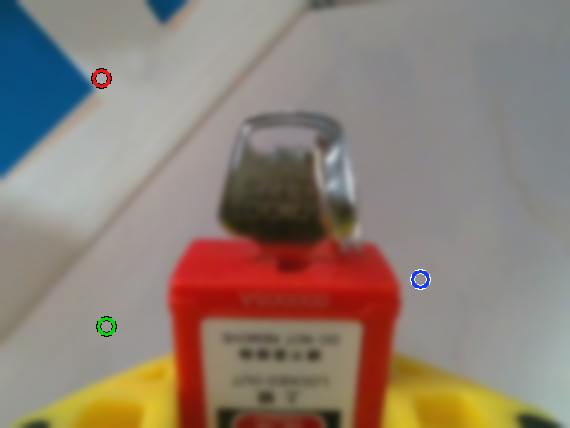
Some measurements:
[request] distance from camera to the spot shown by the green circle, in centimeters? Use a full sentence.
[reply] The camera sees the spot shown by the green circle at a depth of 40.2cm.
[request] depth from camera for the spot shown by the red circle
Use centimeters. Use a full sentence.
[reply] Looking through the camera, the spot shown by the red circle is about 48.9cm away.
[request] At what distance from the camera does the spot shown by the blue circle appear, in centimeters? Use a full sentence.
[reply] From the lens, the spot shown by the blue circle is about 28.8cm away.
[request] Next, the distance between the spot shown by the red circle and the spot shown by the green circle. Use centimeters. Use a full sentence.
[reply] A string stretched from the spot shown by the red circle to the spot shown by the green circle would measure 29.6cm.
